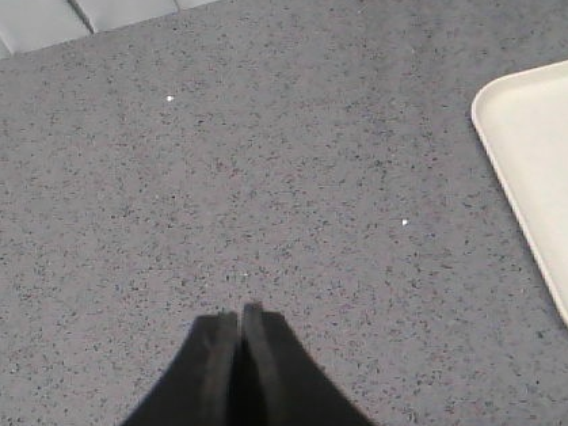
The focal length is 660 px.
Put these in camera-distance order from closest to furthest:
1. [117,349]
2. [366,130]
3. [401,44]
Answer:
[117,349], [366,130], [401,44]

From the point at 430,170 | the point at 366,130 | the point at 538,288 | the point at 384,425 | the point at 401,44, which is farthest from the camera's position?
the point at 401,44

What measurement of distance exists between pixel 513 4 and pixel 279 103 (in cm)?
20.4

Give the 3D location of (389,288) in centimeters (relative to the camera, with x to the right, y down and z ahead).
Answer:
(6.7, 4.8, 42.8)

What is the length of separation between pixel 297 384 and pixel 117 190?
45.4 centimetres

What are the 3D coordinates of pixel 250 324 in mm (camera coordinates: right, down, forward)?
(-6, 19, 113)

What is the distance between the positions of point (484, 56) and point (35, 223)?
37.5cm

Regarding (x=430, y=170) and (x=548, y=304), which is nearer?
(x=548, y=304)

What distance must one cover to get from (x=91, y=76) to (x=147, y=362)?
0.305 m

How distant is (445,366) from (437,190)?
12.7 centimetres

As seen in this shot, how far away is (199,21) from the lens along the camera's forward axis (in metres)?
0.628

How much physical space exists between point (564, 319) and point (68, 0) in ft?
1.654

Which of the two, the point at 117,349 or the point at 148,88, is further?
the point at 148,88

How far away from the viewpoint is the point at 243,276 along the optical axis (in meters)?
0.454

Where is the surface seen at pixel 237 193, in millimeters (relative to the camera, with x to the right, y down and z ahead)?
(-35, -15, 497)

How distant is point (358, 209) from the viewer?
46.8 centimetres

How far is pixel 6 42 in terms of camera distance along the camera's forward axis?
64.4 centimetres

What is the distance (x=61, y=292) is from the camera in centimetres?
47.6

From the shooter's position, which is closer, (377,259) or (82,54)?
(377,259)

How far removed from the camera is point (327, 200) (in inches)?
18.82

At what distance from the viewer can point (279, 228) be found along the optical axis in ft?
1.546

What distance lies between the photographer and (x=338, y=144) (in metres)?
0.506

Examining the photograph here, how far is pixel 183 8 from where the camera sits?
0.646 m
